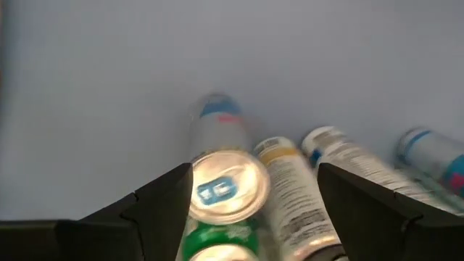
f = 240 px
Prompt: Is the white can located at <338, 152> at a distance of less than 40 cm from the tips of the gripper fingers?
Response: Yes.

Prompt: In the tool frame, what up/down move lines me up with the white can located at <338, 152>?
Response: 3.8 cm down.

